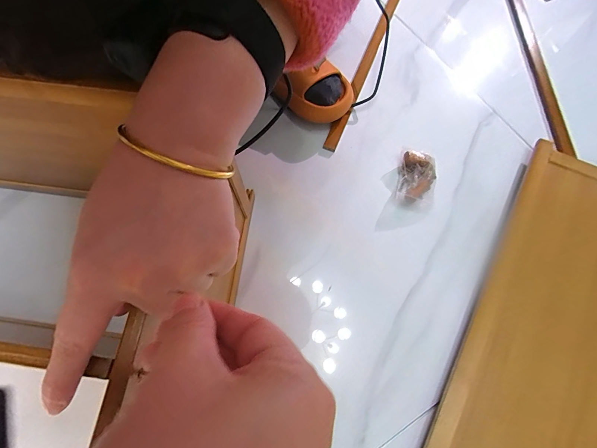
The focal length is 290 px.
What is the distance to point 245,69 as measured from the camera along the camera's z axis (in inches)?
5.90

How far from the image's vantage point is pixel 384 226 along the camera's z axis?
0.432 m

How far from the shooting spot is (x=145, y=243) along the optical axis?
0.435ft

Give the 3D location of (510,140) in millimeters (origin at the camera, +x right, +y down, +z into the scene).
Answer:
(351, -138, 488)

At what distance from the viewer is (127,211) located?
13.4cm

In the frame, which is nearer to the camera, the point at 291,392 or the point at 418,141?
the point at 291,392

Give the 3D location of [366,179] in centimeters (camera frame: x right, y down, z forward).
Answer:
(10.5, -6.8, 45.4)

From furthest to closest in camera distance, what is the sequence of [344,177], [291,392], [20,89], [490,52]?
[490,52] → [344,177] → [20,89] → [291,392]

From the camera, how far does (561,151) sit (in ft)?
1.453

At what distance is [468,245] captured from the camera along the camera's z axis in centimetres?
39.6

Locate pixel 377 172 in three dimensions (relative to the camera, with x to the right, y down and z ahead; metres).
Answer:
(0.122, -0.079, 0.455)

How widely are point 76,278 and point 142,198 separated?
46 millimetres

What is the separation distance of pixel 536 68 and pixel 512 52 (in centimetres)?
8.3

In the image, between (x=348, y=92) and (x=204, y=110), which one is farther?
(x=348, y=92)

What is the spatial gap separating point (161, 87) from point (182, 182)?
4.9 cm

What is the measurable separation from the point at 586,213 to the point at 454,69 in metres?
0.593

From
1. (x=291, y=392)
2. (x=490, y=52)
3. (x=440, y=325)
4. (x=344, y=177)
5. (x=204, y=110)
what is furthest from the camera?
(x=490, y=52)

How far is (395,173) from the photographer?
0.455m

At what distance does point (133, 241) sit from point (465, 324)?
377mm

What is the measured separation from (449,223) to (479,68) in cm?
55.6

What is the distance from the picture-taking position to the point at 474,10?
70.3 cm

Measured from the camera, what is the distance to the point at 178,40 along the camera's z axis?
0.145m

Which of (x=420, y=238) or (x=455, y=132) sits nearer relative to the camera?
(x=420, y=238)
